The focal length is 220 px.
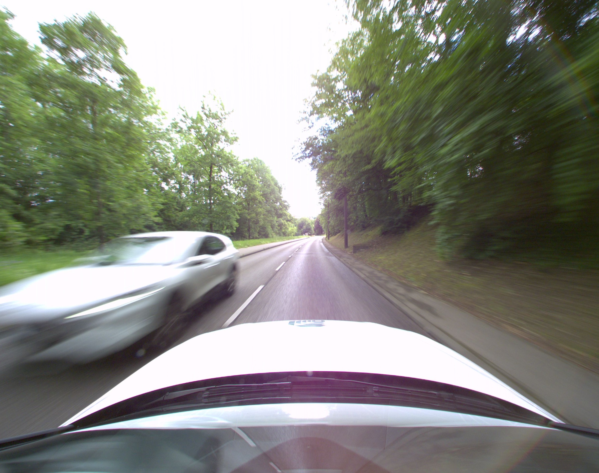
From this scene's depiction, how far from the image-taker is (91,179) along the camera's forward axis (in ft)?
35.7

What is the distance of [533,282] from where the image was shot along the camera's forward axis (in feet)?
13.9

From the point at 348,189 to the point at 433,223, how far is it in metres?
9.01

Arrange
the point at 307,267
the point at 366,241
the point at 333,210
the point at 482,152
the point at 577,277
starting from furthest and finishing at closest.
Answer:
1. the point at 333,210
2. the point at 366,241
3. the point at 307,267
4. the point at 577,277
5. the point at 482,152

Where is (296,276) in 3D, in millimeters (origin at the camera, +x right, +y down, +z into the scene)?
(-283, 1539, 8473)

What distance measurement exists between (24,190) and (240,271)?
19779mm

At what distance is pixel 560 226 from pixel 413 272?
338 centimetres

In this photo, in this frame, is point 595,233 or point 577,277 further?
point 595,233

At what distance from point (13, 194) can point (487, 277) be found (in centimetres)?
2348

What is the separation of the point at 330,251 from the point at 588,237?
1613 cm

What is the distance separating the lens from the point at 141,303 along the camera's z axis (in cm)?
327

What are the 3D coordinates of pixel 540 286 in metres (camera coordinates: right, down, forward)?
(4.23, 0.90, 4.01)

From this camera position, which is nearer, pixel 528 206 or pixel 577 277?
pixel 577 277

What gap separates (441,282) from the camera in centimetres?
568

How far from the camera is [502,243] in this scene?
528cm

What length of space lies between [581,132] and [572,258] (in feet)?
8.54

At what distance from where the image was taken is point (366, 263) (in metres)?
10.8

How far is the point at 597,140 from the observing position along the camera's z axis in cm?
318

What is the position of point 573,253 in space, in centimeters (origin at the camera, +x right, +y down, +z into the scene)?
(505, 33, 419)

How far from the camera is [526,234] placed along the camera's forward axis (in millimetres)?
5357

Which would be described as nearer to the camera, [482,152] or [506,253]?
[482,152]

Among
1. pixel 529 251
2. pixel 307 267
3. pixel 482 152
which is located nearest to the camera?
pixel 482 152

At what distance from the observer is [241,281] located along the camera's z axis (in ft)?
21.6
